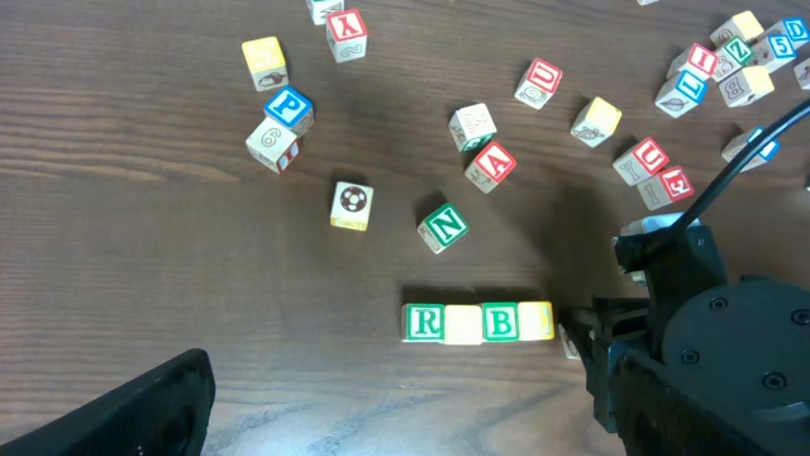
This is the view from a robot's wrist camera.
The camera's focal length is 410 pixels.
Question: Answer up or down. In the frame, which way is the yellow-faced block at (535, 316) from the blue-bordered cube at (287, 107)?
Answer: down

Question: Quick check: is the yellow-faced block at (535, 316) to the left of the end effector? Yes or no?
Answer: No.

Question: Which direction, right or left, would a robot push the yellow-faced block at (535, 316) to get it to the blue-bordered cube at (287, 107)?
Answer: left

